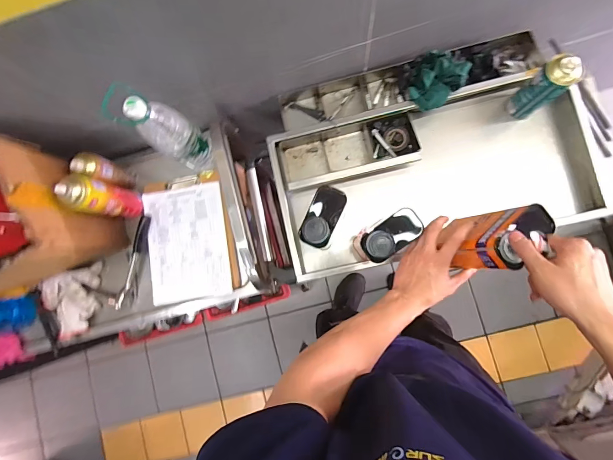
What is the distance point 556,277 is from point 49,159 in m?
0.960

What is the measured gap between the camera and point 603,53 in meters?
1.450

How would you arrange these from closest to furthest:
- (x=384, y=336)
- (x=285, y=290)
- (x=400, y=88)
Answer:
(x=384, y=336) → (x=400, y=88) → (x=285, y=290)

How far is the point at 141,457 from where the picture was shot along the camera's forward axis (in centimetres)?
156.3

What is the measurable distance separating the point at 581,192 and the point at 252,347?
1374mm

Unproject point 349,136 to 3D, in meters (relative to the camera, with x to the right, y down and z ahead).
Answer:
(0.107, -0.234, 0.833)

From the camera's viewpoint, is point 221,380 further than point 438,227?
Yes

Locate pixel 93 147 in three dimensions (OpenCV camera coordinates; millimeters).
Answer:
(-536, -207, 839)

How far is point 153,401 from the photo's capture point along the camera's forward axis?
5.316 ft

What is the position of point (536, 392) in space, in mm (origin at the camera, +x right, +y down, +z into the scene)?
(966, 685, 1400)

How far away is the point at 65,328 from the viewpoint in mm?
868

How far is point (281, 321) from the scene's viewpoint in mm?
1591

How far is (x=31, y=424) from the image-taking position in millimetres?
1680

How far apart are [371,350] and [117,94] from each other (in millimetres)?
593

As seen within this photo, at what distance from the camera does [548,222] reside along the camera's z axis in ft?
1.720

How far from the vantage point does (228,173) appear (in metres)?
0.720

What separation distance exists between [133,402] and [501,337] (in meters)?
1.800

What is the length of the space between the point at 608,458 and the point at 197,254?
124.9cm

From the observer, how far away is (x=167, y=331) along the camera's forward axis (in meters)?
1.391

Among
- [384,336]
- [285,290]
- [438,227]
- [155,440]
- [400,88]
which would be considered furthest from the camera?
[155,440]

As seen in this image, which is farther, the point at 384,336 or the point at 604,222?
the point at 604,222

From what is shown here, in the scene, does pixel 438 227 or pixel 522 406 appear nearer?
pixel 438 227

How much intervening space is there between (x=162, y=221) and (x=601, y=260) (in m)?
0.891
